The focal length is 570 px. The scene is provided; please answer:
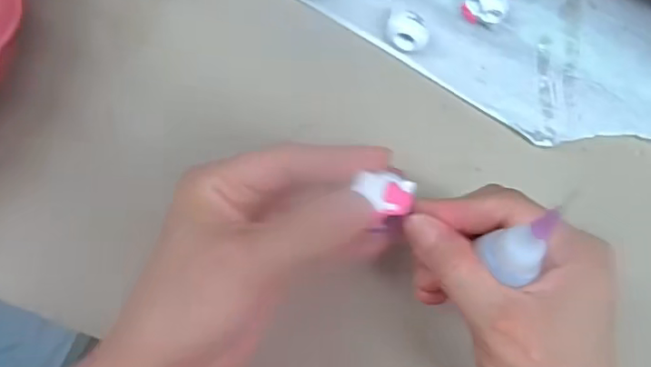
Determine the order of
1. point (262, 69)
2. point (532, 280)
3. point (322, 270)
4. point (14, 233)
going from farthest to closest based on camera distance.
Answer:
point (262, 69), point (14, 233), point (322, 270), point (532, 280)

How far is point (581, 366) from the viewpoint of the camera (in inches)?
8.42

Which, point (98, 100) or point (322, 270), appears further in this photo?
point (98, 100)

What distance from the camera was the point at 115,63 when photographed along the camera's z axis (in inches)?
13.39

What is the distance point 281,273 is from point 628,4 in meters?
0.275

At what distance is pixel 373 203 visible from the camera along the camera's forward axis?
0.755ft

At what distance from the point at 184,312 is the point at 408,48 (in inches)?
7.63

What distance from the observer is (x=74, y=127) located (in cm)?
33.7

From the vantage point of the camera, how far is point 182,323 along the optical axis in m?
0.219

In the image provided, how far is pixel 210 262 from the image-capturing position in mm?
219

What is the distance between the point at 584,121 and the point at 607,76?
31mm

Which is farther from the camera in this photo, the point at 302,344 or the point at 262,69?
the point at 262,69

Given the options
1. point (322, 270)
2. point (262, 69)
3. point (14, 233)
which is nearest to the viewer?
point (322, 270)

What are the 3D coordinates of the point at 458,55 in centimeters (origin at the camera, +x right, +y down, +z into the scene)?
(8.1, -7.8, 33.9)

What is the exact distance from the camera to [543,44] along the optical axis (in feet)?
1.091

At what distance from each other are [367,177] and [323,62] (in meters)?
0.192

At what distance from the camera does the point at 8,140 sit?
326 mm

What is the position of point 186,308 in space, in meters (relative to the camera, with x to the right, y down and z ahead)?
(-0.051, 0.046, 0.219)

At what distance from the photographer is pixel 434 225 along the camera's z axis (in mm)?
231

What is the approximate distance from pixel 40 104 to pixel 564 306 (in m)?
0.289

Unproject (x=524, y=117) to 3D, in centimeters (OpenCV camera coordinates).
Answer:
(12.2, -4.0, 33.7)

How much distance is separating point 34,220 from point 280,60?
175 mm
